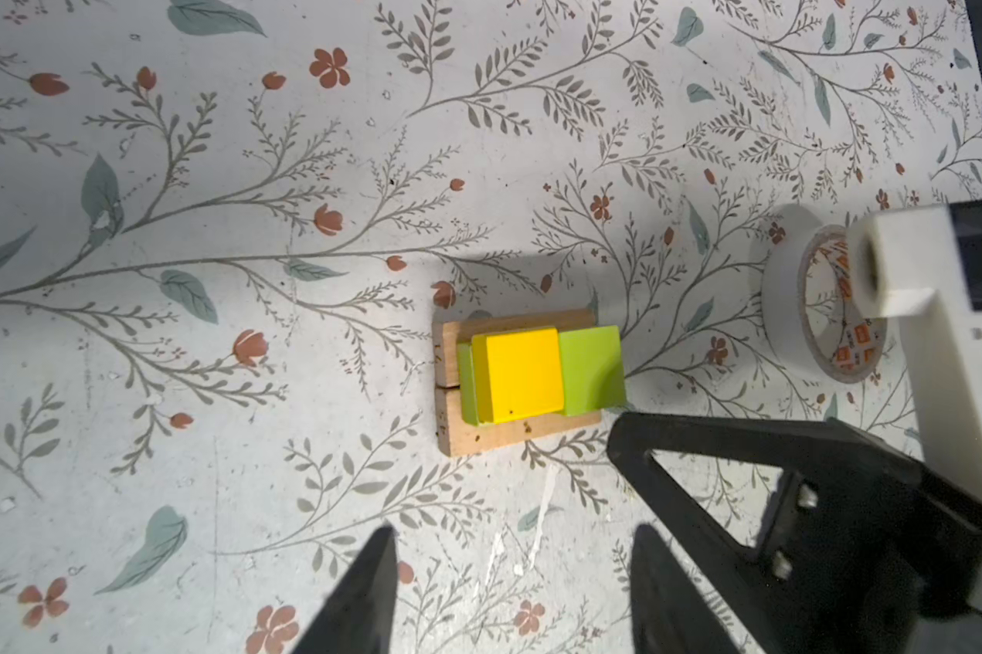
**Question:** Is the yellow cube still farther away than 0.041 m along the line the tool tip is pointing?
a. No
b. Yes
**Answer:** b

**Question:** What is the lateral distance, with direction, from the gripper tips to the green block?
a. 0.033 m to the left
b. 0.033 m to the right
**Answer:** b

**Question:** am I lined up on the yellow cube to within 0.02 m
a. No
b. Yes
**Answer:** a

